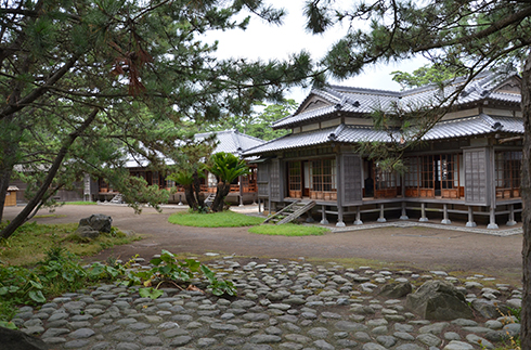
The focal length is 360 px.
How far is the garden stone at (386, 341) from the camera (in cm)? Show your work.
Edge pixels: (376, 338), (395, 343)
Physical size ≈ 20.6 cm
Size in the image = √((395 − 376)² + (343 − 338)²) = 20 px
Distance = focal length × physical size ÷ size in the image = 360 × 20.6 ÷ 20 = 370.8 cm
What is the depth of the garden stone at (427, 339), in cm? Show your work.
Edge pixels: (418, 334), (440, 344)
Physical size ≈ 24.1 cm
Size in the image = √((440 − 418)² + (344 − 334)²) = 24 px
Distance = focal length × physical size ÷ size in the image = 360 × 24.1 ÷ 24 = 361.5 cm
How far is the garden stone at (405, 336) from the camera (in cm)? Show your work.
Edge pixels: (392, 333), (414, 338)
Physical size ≈ 23.4 cm
Size in the image = √((414 − 392)² + (338 − 333)²) = 23 px
Distance = focal length × physical size ÷ size in the image = 360 × 23.4 ÷ 23 = 366.3 cm
